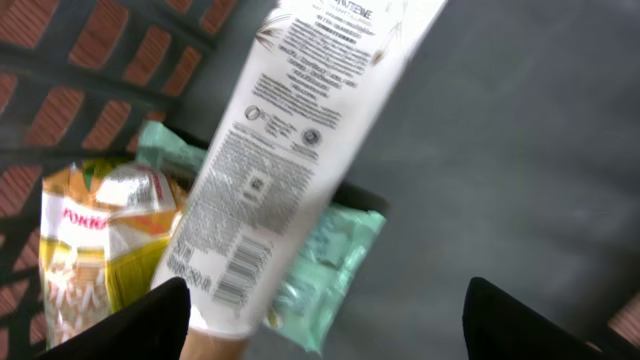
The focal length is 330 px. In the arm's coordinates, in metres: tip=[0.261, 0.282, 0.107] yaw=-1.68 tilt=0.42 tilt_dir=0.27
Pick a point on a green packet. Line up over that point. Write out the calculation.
Green packet: pixel (314, 286)
Going straight down, the gripper lands at: (342, 238)
Gap right in the image ≈ -0.013 m
Gap up in the image ≈ -0.025 m
Image right, in the arm's axes = (cos(yaw), sin(yaw)) = (cos(-1.68), sin(-1.68)) = (-0.109, -0.994)
Image up, in the arm's axes = (-sin(yaw), cos(yaw)) = (0.994, -0.109)
Move = gap right * image right + gap up * image up = -0.013 * (-0.109, -0.994) + (-0.025) * (0.994, -0.109) = (-0.023, 0.016) m
Target = tip + move = (0.261, 0.282) + (-0.023, 0.016) = (0.238, 0.298) m
Distance to move = sqrt((-0.023)^2 + 0.016^2) = 0.028 m
Already lined up (within 0.02 m)? 0.028 >= 0.02, so no
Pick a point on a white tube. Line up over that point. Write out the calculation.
White tube: pixel (334, 48)
Going straight down, the gripper lands at: (342, 238)
Gap right in the image ≈ -0.002 m
Gap up in the image ≈ 0.086 m
Image right, in the arm's axes = (cos(yaw), sin(yaw)) = (cos(-1.68), sin(-1.68)) = (-0.109, -0.994)
Image up, in the arm's axes = (-sin(yaw), cos(yaw)) = (0.994, -0.109)
Move = gap right * image right + gap up * image up = -0.002 * (-0.109, -0.994) + 0.086 * (0.994, -0.109) = (0.086, -0.007) m
Target = tip + move = (0.261, 0.282) + (0.086, -0.007) = (0.347, 0.275) m
Distance to move = sqrt(0.086^2 + (-0.007)^2) = 0.086 m
Already lined up (within 0.02 m)? 0.086 >= 0.02, so no
